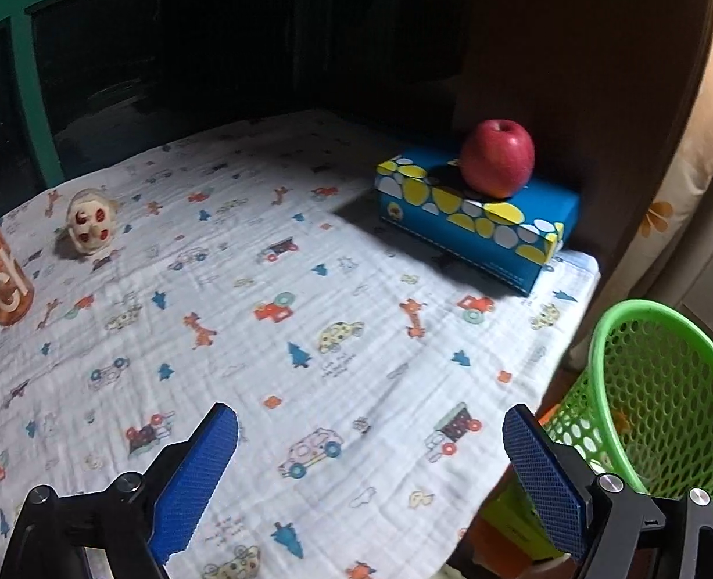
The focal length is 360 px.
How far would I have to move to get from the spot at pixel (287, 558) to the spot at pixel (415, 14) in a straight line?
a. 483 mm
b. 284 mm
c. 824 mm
c
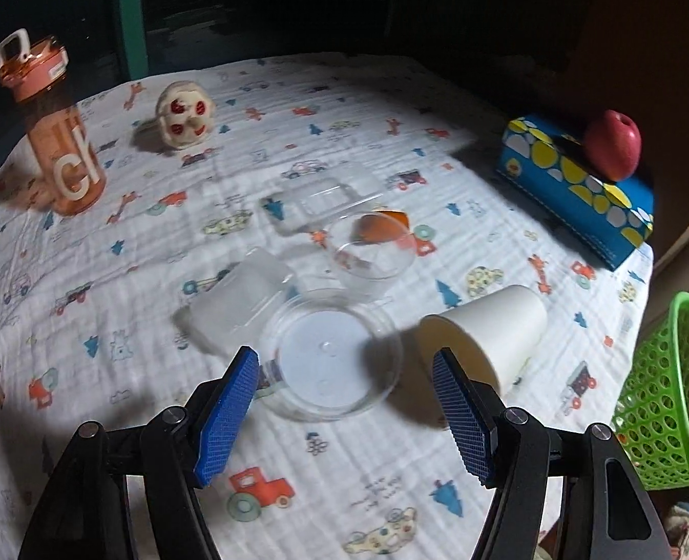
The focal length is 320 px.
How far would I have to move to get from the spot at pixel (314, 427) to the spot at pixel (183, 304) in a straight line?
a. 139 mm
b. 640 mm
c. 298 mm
a
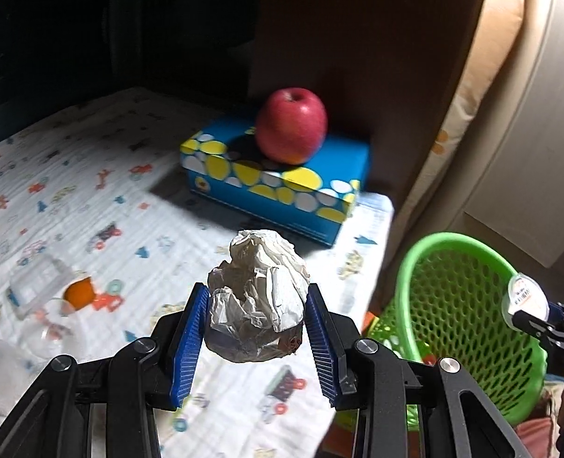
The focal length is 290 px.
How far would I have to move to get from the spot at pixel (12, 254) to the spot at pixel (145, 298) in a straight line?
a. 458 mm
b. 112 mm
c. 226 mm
c
